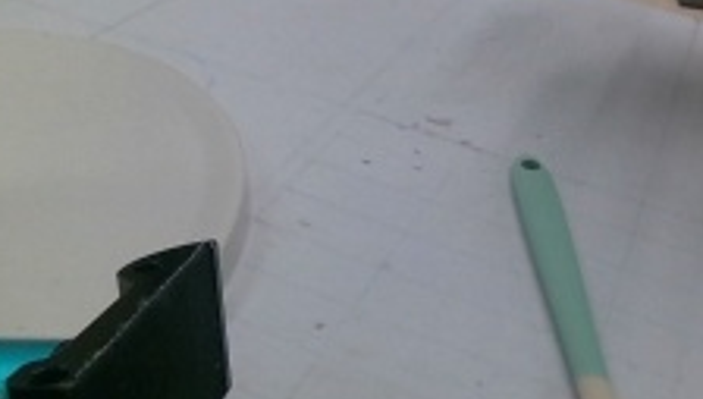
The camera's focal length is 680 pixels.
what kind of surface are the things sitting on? a whitish surface with faint lines
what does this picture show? a pale round plate-like object and a green-handled utensil lie on a whitish surface, with a black gripper part at the lower left.
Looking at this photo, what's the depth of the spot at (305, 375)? Approx. 7.0 in.
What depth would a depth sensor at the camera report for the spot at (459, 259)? Approx. 8.5 in.
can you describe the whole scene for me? a whitish, marked surface fills most of the view, with a few small dark specks scattered on it. a pale round, flat object is on the left, and a light green handle with a hole in its end is on the right. a black gripper part and a bit of teal show at the lower left.
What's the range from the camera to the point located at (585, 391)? Approx. 6.7 in.
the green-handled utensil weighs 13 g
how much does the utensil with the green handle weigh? 13 g
